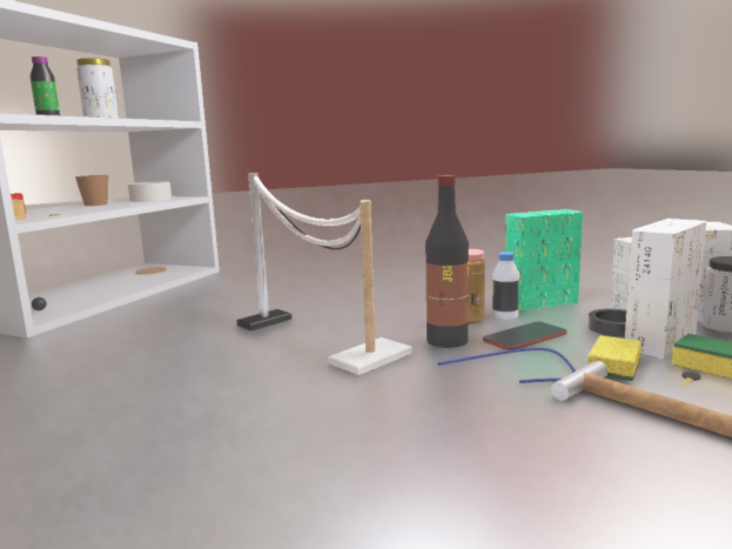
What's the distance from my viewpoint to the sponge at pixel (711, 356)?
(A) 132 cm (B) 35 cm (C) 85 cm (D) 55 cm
(C) 85 cm
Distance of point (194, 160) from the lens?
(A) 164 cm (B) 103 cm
(A) 164 cm
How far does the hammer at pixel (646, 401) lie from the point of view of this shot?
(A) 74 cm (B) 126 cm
(A) 74 cm
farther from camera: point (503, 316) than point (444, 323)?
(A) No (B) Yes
(B) Yes
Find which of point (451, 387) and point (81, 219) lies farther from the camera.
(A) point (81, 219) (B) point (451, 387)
(A) point (81, 219)
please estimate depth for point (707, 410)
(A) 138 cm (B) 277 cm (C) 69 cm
(C) 69 cm
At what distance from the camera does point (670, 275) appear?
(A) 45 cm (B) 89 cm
(B) 89 cm
